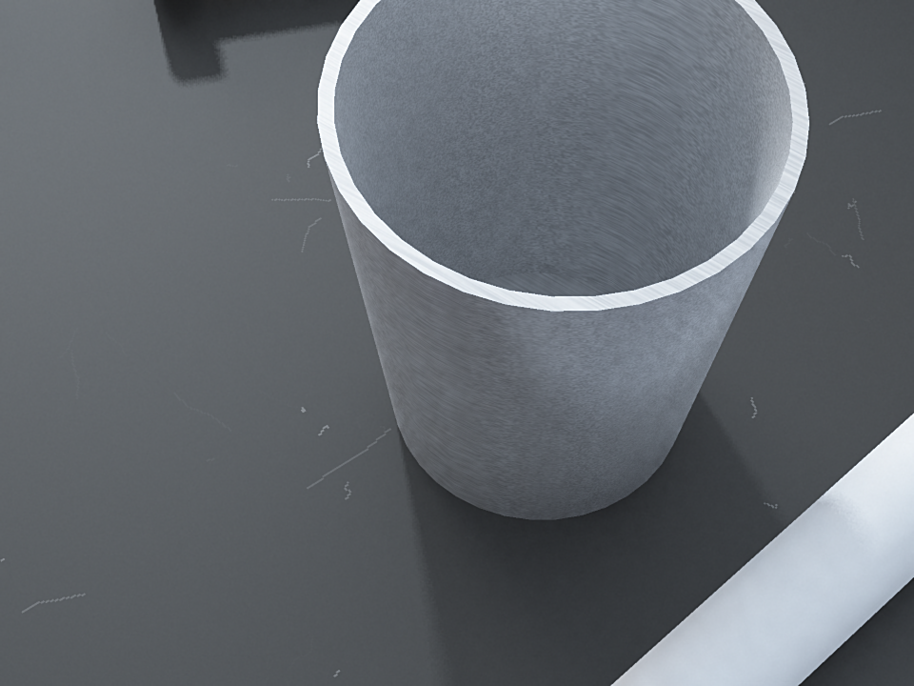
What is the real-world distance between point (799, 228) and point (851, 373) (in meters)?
0.040

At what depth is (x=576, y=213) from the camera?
537mm

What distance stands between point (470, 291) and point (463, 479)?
3.52 inches

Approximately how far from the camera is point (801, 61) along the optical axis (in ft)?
1.943

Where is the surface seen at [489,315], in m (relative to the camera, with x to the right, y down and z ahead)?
(0.006, -0.005, 0.439)

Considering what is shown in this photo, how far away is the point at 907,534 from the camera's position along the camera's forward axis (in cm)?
49.8

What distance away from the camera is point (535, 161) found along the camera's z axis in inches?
20.73

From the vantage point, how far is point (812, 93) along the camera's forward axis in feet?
1.926

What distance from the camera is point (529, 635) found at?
1.671 feet

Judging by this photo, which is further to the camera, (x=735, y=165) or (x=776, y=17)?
(x=776, y=17)

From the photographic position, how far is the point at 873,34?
1.959 feet

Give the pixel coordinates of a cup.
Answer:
(555, 206)

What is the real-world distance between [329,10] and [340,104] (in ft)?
0.460

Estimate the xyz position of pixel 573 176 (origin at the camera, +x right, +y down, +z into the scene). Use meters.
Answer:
(0.025, -0.035, 0.529)

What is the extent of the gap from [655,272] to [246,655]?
4.71 inches

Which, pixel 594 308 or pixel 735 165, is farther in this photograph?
pixel 735 165

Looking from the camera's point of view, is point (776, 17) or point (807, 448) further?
point (776, 17)

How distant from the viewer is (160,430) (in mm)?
534
